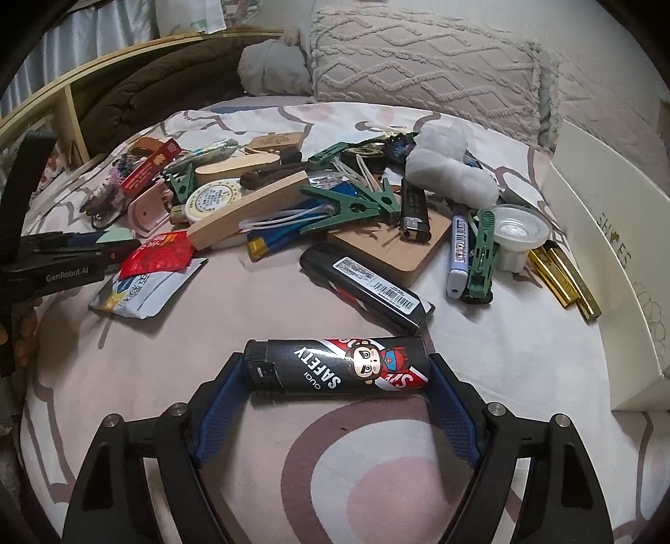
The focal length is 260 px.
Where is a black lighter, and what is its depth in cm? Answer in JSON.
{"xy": [343, 365], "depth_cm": 10.0}
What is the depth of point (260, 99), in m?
0.640
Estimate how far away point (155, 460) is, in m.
0.076
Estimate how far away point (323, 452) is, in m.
0.088
